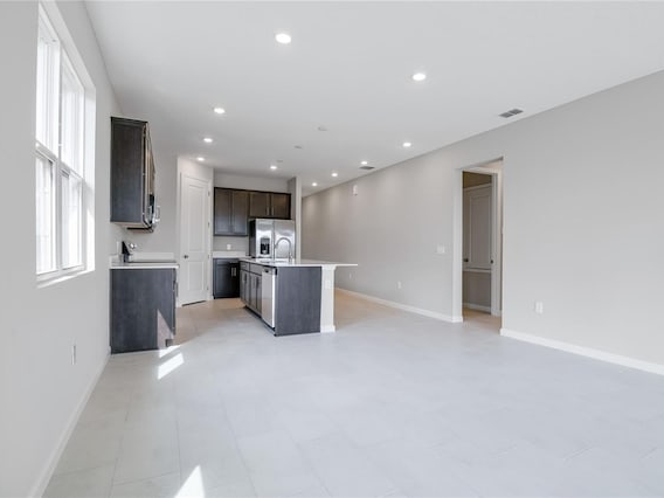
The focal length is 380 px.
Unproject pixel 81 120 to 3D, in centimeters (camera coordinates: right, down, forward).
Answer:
(-196, -100, 306)

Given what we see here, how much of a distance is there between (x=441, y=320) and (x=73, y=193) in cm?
499

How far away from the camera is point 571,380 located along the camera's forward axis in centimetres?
322

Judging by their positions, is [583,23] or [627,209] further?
[627,209]

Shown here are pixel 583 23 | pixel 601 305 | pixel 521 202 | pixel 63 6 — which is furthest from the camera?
pixel 521 202

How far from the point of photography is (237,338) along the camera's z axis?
185 inches

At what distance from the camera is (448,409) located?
2.64 meters

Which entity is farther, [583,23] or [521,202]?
[521,202]

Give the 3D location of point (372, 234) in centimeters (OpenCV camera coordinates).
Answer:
(88, -31, 814)

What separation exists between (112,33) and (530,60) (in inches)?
137

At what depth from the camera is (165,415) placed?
2.56m

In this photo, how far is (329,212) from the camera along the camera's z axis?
10.4 meters

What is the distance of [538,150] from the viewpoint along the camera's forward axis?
4.53 metres

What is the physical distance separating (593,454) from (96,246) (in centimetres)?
379

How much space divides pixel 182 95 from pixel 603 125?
454 cm

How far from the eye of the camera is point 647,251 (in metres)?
3.49

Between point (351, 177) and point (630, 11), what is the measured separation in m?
6.42

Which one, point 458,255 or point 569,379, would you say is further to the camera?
point 458,255

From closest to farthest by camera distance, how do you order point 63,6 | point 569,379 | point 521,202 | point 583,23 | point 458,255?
point 63,6
point 583,23
point 569,379
point 521,202
point 458,255

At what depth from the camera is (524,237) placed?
4705 mm

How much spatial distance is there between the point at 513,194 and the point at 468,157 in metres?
1.04

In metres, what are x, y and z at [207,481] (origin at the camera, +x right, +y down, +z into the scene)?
(-0.59, 1.11, 1.84)

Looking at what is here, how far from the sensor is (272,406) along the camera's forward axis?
2.71 metres
